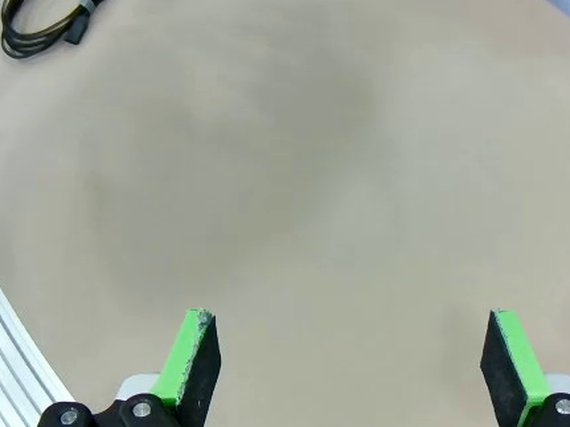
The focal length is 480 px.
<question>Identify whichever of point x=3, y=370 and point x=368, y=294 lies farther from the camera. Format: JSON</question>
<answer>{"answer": "point x=3, y=370"}</answer>
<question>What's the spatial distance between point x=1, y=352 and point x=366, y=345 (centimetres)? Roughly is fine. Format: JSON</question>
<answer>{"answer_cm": 49}</answer>
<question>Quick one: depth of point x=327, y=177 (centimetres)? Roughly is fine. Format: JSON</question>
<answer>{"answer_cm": 39}</answer>
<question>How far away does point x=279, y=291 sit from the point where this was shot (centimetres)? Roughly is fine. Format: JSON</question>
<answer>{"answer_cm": 37}</answer>
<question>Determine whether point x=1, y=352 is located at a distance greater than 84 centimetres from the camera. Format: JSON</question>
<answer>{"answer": false}</answer>
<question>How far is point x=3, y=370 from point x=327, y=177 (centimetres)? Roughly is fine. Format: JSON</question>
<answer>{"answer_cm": 50}</answer>
